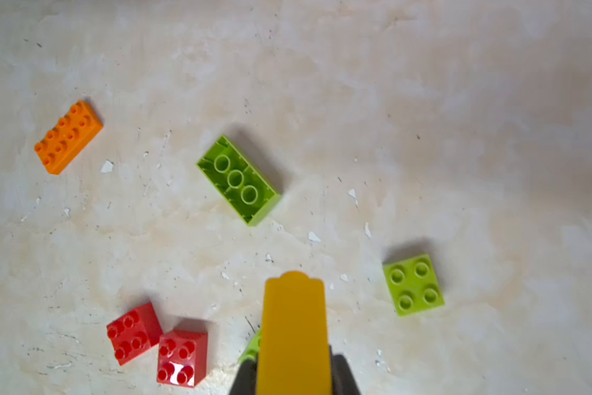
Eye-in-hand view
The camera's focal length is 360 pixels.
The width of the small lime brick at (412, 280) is 31 millimeters.
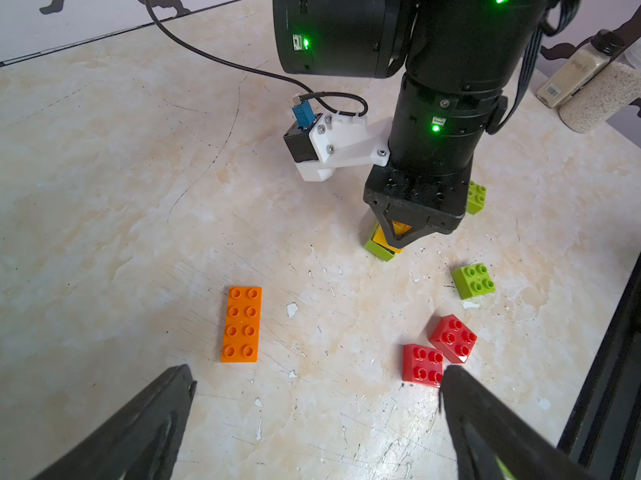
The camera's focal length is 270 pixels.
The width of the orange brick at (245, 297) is 31 millimeters.
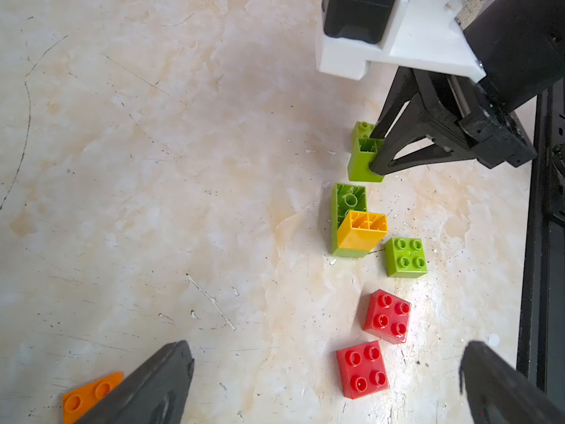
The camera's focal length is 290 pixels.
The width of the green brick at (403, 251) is 35 millimeters.
